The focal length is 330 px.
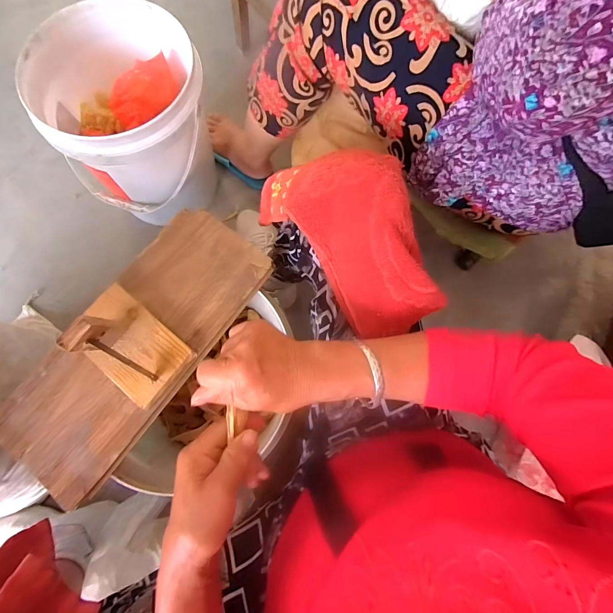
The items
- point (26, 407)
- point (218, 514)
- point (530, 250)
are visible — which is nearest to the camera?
point (218, 514)

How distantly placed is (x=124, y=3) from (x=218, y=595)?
0.82 m

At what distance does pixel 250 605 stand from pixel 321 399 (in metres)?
0.27

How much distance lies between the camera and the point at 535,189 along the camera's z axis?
0.45 m

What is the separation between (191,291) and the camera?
445 millimetres

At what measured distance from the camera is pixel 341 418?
0.43m

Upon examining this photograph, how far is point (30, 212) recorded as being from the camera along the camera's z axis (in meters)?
0.77

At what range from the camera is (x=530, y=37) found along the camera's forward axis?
0.28m

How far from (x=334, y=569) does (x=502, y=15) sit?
0.53 m

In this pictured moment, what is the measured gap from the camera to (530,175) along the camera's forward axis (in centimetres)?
43.5

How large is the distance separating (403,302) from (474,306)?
0.54 meters

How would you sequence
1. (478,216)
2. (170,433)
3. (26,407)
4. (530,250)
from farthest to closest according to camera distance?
(530,250), (170,433), (478,216), (26,407)

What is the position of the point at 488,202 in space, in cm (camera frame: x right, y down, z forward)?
(24.9, -14.6, 48.3)

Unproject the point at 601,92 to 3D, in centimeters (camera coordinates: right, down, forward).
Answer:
(22.9, -16.9, 27.7)

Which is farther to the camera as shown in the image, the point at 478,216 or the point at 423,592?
the point at 478,216

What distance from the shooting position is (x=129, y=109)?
1.864 feet

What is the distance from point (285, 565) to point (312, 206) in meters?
0.37

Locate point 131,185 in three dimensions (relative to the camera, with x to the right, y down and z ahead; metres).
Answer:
(-0.331, -0.228, 0.585)

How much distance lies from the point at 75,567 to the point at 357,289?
619mm

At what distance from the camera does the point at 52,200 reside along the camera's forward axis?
771 mm

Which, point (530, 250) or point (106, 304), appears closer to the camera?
point (106, 304)

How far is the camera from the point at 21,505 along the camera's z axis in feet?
2.25

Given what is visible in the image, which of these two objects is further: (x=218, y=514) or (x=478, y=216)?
(x=478, y=216)
